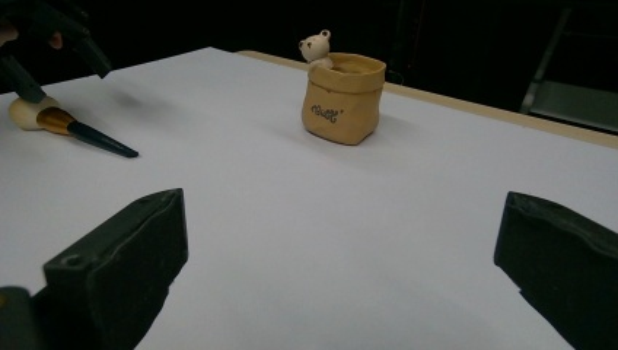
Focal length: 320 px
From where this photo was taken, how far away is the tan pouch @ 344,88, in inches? Around 11.9 in.
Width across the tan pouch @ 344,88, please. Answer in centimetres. Around 7.5 cm.
